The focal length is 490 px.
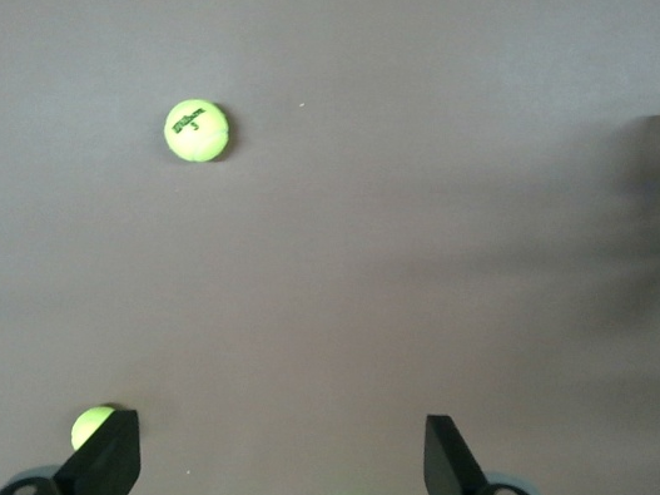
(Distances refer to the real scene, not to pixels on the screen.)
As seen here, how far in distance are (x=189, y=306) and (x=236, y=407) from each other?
158 mm

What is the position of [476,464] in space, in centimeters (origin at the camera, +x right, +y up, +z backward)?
(3.7, -5.5, -12.2)

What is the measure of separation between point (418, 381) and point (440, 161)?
0.963 ft

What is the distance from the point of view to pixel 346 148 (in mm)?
591

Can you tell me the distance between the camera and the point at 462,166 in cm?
59.7

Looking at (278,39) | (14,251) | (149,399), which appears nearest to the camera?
(278,39)

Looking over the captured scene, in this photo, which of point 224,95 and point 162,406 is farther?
point 162,406

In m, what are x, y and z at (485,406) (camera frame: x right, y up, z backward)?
(0.213, -0.219, -0.668)

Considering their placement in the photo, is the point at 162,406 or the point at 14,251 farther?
the point at 162,406

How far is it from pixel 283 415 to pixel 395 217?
31.2cm

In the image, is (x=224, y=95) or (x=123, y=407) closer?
(x=224, y=95)

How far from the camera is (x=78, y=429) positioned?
2.059 feet

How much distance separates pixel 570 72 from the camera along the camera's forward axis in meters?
0.575

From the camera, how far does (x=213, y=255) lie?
61.7 centimetres

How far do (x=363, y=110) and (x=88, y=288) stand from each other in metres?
0.420

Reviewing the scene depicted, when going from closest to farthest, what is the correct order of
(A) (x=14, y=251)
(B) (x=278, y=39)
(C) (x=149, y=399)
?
1. (B) (x=278, y=39)
2. (A) (x=14, y=251)
3. (C) (x=149, y=399)

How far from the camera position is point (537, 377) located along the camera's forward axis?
659 mm

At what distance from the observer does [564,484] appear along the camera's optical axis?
2.284 ft

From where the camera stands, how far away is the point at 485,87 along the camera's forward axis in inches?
22.75

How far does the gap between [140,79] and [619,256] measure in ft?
2.065

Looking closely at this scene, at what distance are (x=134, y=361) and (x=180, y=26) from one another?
43.0 cm

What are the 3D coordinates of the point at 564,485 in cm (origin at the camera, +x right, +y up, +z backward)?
(33.7, -34.2, -69.7)

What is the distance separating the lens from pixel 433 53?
1.867ft
